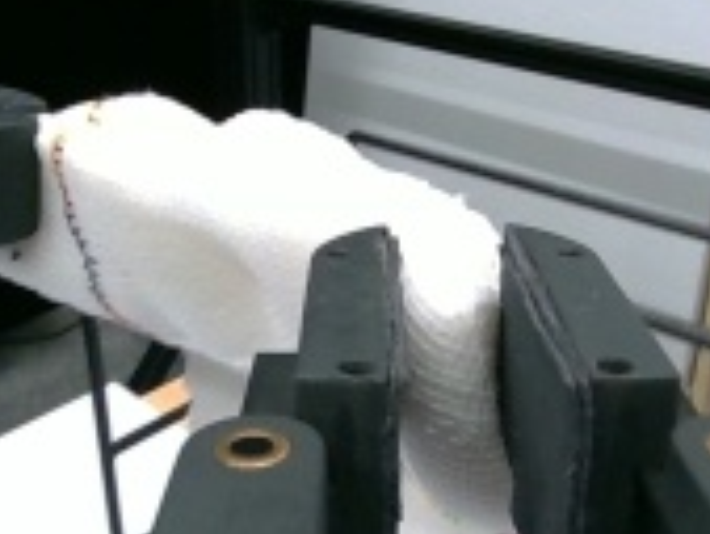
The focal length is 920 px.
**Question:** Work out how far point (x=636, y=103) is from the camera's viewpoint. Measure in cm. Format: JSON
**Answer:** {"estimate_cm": 139.7}

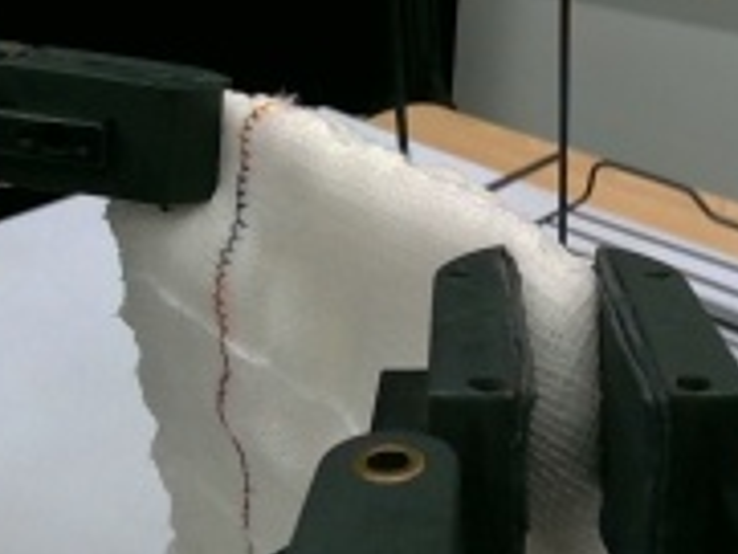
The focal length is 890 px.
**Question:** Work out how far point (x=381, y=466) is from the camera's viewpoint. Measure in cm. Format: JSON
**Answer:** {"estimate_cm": 6.9}

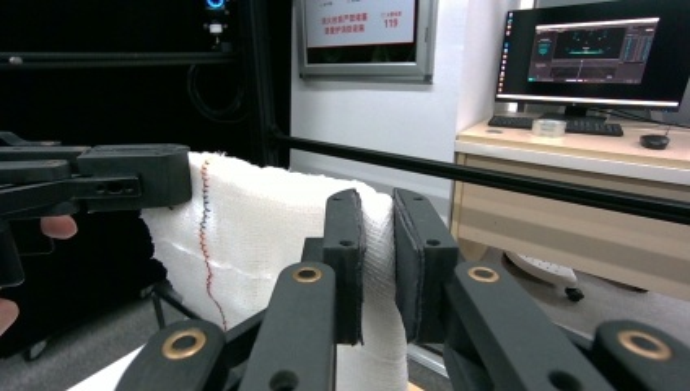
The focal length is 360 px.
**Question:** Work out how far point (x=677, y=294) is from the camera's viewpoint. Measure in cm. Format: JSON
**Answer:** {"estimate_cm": 105.1}

